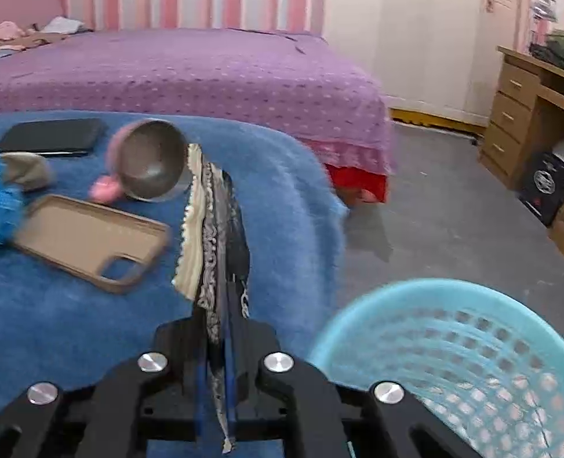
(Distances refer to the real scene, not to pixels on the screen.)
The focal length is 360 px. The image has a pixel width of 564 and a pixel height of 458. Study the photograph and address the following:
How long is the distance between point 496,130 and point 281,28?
1.82 metres

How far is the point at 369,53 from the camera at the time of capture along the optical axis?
2152mm

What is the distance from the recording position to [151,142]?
325mm

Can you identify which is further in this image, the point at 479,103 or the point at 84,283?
the point at 479,103

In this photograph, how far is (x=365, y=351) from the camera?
28.2cm

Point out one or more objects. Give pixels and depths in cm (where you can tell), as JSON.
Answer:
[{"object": "light blue basket", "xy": [467, 376], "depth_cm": 30.1}, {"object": "flat dark snack wrapper", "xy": [215, 237]}, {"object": "wooden desk", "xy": [560, 121]}]

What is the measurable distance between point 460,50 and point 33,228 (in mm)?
2722

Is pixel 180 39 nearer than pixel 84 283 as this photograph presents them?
No

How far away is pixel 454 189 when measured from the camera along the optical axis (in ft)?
5.36

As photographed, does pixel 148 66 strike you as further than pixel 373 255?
No

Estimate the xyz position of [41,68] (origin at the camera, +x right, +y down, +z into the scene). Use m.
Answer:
(-0.856, -0.583, 0.985)

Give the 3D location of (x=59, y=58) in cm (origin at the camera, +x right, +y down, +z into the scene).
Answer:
(-90.6, -71.2, 115.3)

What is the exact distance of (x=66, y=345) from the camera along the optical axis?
0.603 ft

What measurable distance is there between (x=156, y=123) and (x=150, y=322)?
0.610ft

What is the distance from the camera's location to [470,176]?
5.880ft

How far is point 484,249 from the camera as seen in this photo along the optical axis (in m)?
1.24

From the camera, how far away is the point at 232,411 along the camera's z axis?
6.7 centimetres

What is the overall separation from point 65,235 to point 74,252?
0.085 ft
